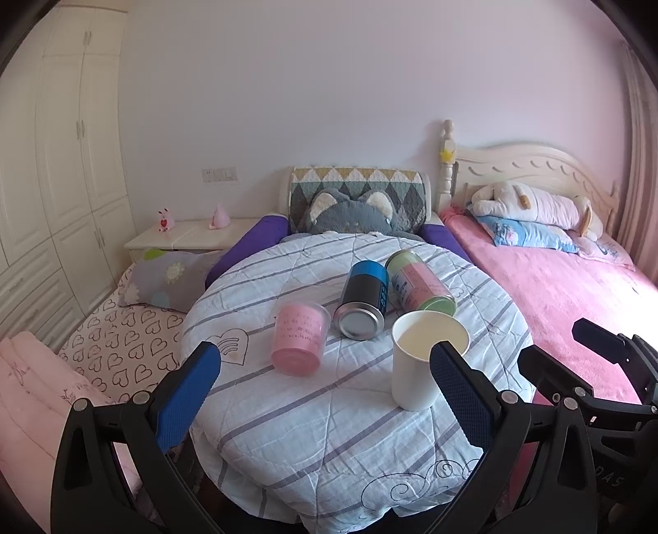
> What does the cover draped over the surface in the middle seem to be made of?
Quilted fabric
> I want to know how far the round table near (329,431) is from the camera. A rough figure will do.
Roughly 205 mm.
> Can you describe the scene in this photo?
A bedroom is seen past black gripper arms with blue pads, with a cloth-covered surface in the middle holding cans and cups. Behind it are a headboard with a grey animal-shaped cushion, a low cabinet and a bed with bright bedding. Tall pale wardrobes line the left wall, and a curtain hangs on the right.
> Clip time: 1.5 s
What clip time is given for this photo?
1.5 s
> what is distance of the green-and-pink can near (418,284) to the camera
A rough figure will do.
Roughly 320 mm.
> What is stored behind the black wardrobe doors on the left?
The wardrobe doors are cream-white, and they're closed.
